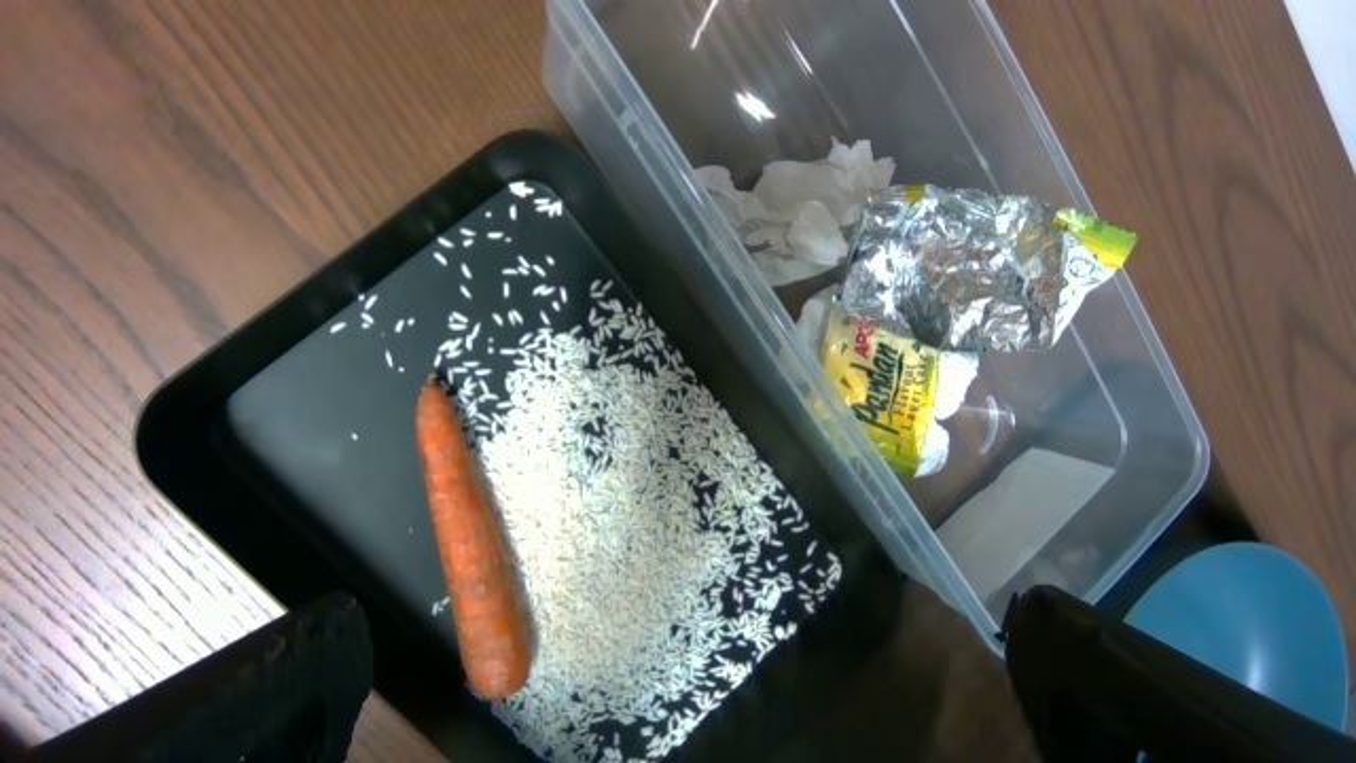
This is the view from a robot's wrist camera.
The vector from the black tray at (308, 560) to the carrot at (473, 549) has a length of 6.7 centimeters.
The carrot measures 2.3 centimeters across.
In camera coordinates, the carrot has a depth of 27.2 centimeters.
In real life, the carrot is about 12.7 centimeters long.
